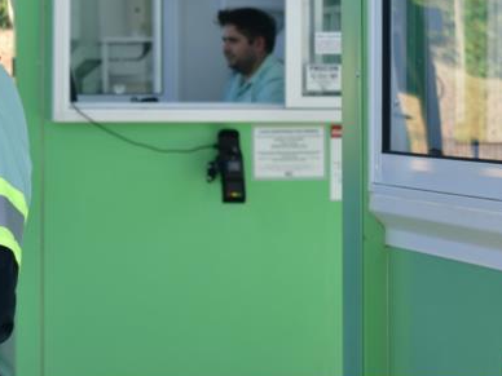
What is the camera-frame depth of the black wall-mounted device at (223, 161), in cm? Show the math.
Edge pixels: (223, 128), (227, 203)
Real size across the line of sight ~ 30.2 cm
Size in pixels = sqrt((227 - 223)**2 + (203 - 128)**2) = 75 px
Focal length ~ 1560 px
Distance = focal length * real size / size in pixels = 1560 * 30.2 / 75 = 628.2 cm
